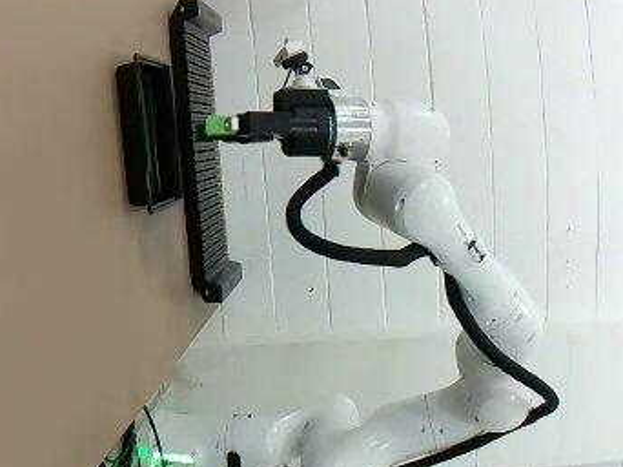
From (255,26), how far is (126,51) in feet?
4.889

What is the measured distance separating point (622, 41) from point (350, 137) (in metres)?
1.649

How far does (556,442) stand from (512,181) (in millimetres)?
919

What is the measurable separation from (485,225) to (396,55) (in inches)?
24.90

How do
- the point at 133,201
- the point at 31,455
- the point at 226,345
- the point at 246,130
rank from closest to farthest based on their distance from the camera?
the point at 31,455 < the point at 133,201 < the point at 246,130 < the point at 226,345

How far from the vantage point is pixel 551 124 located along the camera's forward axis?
6.883ft

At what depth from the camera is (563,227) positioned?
212.4cm

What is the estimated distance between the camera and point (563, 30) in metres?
2.057

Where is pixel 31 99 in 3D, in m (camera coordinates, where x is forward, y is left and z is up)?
(0.526, 0.237, 0.120)

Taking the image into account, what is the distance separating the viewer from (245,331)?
2.296m

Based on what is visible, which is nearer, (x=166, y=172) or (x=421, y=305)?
(x=166, y=172)

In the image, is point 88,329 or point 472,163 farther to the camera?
point 472,163

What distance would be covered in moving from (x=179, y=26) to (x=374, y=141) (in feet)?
1.175

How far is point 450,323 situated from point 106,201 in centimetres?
170.9

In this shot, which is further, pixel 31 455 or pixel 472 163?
pixel 472 163

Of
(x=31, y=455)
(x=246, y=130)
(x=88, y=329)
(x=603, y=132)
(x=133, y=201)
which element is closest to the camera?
(x=31, y=455)

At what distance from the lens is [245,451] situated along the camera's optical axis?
1.134 metres

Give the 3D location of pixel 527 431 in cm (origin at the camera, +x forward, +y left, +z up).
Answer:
(215.9, -77.0, -67.1)

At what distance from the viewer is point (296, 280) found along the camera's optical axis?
2259 mm

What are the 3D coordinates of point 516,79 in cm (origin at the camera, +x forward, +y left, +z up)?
(209.9, -68.5, 52.1)

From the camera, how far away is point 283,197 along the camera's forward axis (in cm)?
223.9

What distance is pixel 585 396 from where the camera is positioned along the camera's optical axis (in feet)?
6.945

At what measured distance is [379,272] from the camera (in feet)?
7.305
